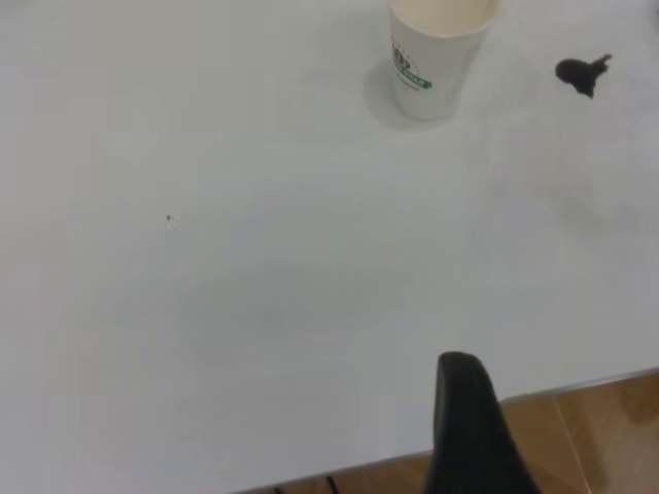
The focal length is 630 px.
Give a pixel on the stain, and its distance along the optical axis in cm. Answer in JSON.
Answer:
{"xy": [581, 73], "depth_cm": 60.2}

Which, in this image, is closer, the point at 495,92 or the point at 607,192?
the point at 607,192

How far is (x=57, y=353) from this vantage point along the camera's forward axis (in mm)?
496

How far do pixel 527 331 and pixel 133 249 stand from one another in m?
0.329

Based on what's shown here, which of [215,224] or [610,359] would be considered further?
[215,224]

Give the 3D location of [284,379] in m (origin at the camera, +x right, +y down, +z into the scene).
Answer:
(-0.040, 0.096, 0.483)

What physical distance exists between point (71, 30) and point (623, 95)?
53.9cm

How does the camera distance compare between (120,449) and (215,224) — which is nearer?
(120,449)

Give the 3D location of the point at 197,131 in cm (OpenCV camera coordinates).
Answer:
(-12.8, -11.4, 58.3)

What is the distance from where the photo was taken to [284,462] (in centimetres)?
45.7

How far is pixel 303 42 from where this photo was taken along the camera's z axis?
62.6cm

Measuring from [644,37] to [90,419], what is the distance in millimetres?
604

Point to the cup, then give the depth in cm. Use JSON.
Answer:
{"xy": [437, 56], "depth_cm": 47.5}

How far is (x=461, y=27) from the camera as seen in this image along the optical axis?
503mm

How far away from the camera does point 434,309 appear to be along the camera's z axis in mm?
504

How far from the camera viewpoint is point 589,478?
1449mm

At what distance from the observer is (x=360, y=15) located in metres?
0.640

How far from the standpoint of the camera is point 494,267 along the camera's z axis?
1.702 feet

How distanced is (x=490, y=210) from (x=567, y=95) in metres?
0.147
